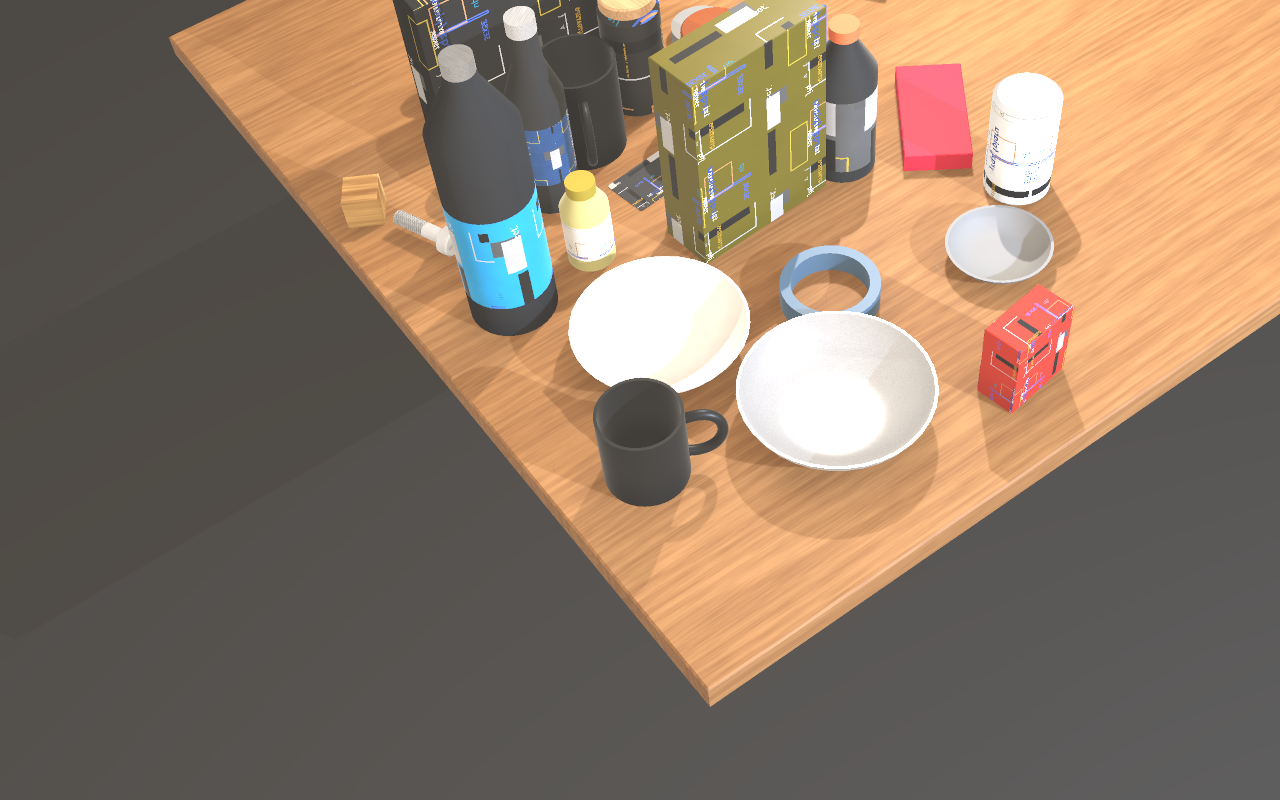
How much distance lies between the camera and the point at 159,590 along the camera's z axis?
213.0 cm

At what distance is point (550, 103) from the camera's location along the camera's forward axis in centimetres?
149.6

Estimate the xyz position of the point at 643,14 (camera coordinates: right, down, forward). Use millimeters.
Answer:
(4, -394, 1577)

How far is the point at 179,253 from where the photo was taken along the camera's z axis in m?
2.534

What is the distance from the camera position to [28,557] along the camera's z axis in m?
2.185

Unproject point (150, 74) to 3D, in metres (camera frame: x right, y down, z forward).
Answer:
(-0.898, -0.597, 2.829)

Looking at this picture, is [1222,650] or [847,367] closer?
[847,367]

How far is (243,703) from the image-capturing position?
200.9cm

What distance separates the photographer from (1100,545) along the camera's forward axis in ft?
6.668

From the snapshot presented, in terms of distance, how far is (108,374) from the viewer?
2.385m

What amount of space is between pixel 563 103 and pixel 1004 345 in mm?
494

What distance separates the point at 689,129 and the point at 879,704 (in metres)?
0.852

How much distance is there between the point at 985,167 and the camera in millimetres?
1545

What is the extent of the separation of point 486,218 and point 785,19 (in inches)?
12.92

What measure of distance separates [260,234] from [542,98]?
3.874 ft

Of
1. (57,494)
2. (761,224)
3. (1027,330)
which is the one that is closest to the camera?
(1027,330)

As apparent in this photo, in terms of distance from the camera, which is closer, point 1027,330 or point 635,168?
point 1027,330
